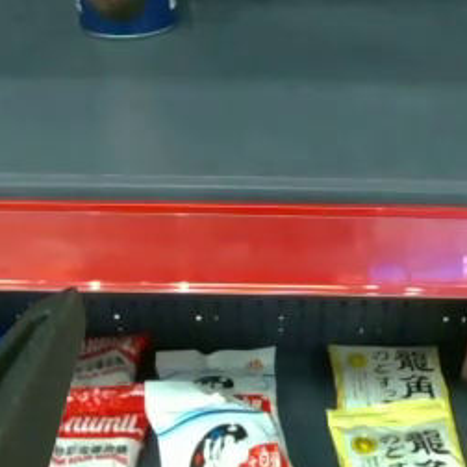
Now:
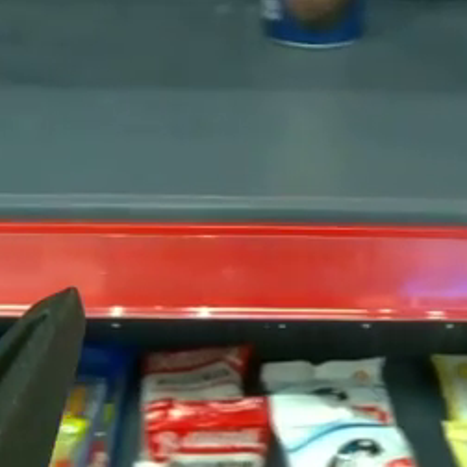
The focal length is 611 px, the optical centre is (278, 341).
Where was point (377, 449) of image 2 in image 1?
[243, 434]
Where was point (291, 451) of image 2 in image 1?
[160, 435]
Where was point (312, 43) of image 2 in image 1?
[119, 34]
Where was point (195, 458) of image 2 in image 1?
[73, 442]
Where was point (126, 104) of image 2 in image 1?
out of view
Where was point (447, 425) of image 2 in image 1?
[330, 413]
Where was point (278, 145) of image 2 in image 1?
[29, 128]
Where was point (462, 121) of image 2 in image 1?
[220, 106]
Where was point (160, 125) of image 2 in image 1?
out of view
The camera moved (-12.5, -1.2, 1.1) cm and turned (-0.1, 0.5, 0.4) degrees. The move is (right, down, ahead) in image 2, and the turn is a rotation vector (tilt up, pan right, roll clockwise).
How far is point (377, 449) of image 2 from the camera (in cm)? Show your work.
Match in image 1: (243, 434)
Lens distortion: small
Without the rotation = (243, 434) rotated by (0.1, -0.5, -0.4) degrees = (238, 433)
Shift in x = 238 − 377 = -139 px
Pixels from centre = 238 − 278 = -40 px
Depth = (focal length × move right − pixels from centre × move ahead) / shift = (611 × (-12.5) − (-40) × 1.1) / (-139) = (-7637.5 − (-44)) / (-139) = -7593.5 / (-139) = 54.6 cm
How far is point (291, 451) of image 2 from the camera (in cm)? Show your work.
Match in image 1: (160, 435)
Lens distortion: small
Without the rotation = (160, 435) rotated by (0.1, -0.5, -0.4) degrees = (155, 435)
Shift in x = 155 − 291 = -136 px
Pixels from centre = 155 − 278 = -123 px
Depth = (focal length × move right − pixels from centre × move ahead) / shift = (611 × (-12.5) − (-123) × 1.1) / (-136) = (-7637.5 − (-135.3)) / (-136) = -7502.2 / (-136) = 55.2 cm
